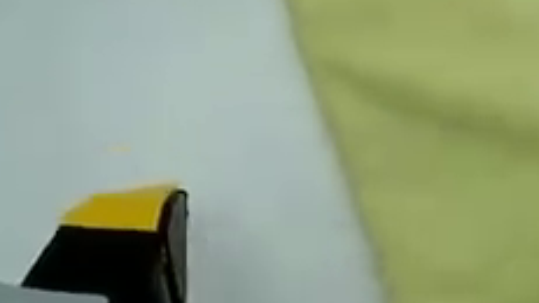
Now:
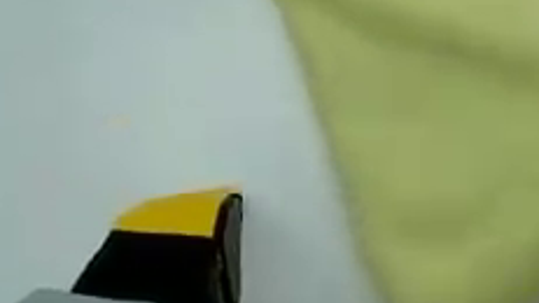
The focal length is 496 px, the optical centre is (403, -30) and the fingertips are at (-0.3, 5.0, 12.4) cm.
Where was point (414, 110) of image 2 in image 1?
[431, 178]
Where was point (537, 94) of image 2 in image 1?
out of view
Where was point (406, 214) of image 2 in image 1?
[424, 271]
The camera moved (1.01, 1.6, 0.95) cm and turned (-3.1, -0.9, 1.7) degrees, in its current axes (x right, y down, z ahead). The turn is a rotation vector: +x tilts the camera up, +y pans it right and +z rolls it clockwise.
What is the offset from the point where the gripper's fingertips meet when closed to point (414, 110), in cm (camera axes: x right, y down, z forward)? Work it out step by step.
Same point in image 1: (431, 178)
Lens distortion: too large to triangulate
Depth: about 13.8 cm
Right of the camera = (x - centre x) * depth / focal length = (414 - 403) * 13.8 / 496 = 0.3 cm
Down from the camera = (y - centre y) * depth / focal length = (110 - (-30)) * 13.8 / 496 = 3.9 cm
Offset = (right, down, depth) - fingertips = (0.3, 3.9, 13.8) - (-0.3, 5.0, 12.4) = (0.6, -1.1, 1.4) cm
Between the fingers? maybe
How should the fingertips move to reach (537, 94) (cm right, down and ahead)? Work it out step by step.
Same point in image 1: out of view, so can't triangulate
Depth: about 14.4 cm
Right of the camera: about 4.1 cm
Down from the camera: about 3.8 cm
Offset = (right, down, depth) - fingertips = (4.1, 3.8, 14.4) - (-0.3, 5.0, 12.4) = (4.4, -1.2, 2.0) cm
Between the fingers? no
